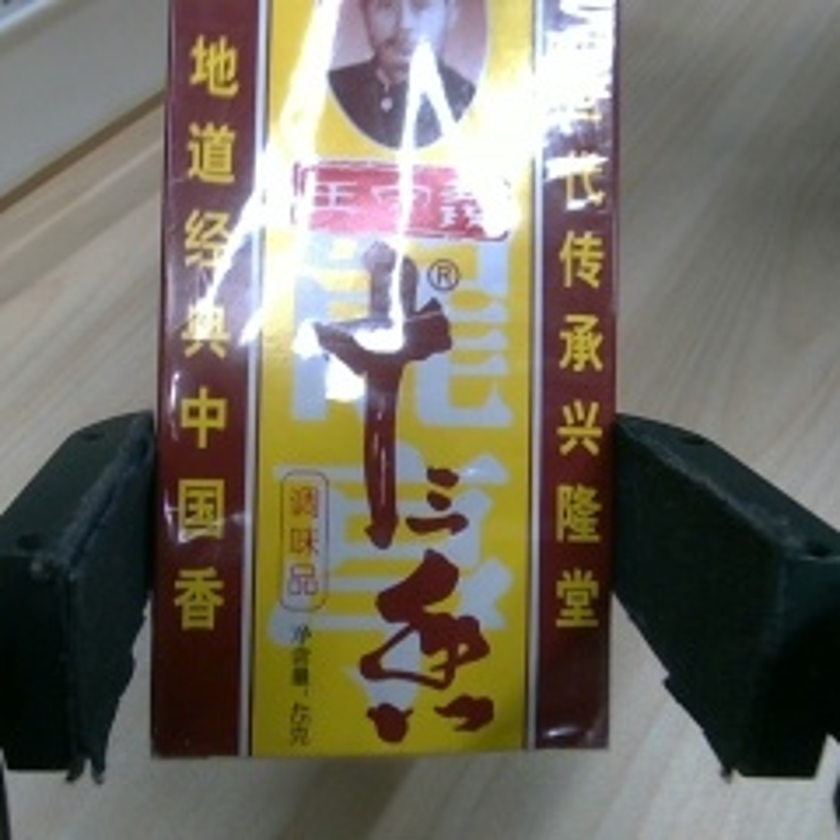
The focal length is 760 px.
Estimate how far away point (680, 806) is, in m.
0.14
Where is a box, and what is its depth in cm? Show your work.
Position in the image: (383, 498)
Edges: (162, 374), (614, 381)
Span in the image = √((614 - 162)² + (381 - 374)²) = 452 px
Actual span ≈ 5.5 cm
Distance = focal length × actual span / span in the image = 760 × 5.5 / 452 = 9.2 cm
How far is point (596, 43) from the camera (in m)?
0.09
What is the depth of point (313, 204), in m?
0.09
